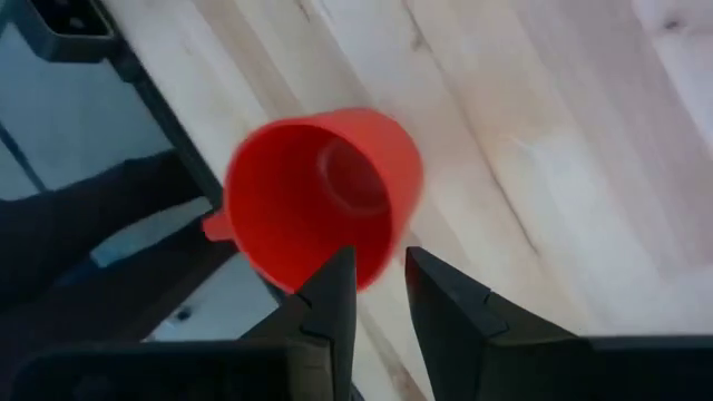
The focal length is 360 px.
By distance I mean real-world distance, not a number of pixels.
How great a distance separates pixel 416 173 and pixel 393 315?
124 millimetres

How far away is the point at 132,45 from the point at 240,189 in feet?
0.628

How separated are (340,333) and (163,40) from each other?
0.934 feet

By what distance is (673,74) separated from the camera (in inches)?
6.89

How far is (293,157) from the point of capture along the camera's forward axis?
0.217m

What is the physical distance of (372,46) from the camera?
21.8 cm

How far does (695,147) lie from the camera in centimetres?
18.1

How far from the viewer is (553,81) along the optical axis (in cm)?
19.3

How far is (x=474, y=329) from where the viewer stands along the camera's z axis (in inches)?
2.53

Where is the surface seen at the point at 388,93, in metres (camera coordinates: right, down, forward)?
(0.021, -0.066, 0.223)

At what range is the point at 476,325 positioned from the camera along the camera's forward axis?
64mm

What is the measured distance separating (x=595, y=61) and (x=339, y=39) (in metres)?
0.142

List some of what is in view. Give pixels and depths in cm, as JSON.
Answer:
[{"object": "mug", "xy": [324, 194], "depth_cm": 24.7}]

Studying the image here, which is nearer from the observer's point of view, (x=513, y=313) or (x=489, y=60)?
(x=513, y=313)

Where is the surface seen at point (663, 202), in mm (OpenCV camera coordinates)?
(168, 1, 193)

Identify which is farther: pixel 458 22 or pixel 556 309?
pixel 556 309

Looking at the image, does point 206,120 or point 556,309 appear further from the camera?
point 206,120

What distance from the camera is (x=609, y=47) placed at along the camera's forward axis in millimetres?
180
